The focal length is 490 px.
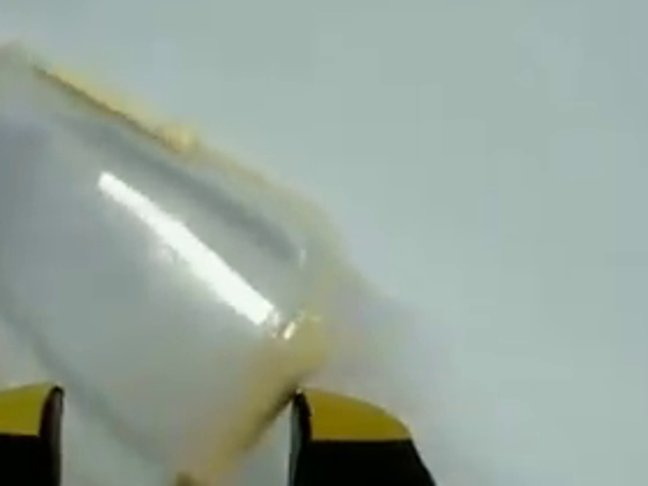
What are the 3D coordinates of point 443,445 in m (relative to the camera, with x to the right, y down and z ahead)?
(0.051, 0.079, 0.177)

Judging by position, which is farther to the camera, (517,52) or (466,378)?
(517,52)

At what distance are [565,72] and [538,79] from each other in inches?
0.70

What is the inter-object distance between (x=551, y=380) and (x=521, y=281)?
1.70 inches

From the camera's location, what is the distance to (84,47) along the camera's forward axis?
237 millimetres

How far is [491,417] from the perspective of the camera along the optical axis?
0.586 ft

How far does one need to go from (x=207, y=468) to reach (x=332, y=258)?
9.6 centimetres

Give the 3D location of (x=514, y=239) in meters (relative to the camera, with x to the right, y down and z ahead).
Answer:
(0.081, 0.001, 0.195)

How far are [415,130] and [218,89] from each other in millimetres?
96

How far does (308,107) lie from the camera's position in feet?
0.710

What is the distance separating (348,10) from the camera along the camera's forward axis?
0.229 meters

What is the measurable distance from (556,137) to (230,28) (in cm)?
17.2

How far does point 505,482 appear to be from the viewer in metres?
0.171

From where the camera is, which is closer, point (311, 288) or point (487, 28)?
point (311, 288)

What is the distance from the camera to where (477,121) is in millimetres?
209

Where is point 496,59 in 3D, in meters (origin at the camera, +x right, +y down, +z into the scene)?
(0.089, -0.082, 0.216)

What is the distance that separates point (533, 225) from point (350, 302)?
84mm

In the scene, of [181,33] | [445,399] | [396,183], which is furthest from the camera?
[181,33]

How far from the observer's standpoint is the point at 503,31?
220 millimetres

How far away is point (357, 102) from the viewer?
0.215 m

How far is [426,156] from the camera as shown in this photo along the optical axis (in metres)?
0.207

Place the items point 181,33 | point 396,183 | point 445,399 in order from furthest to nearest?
point 181,33, point 396,183, point 445,399
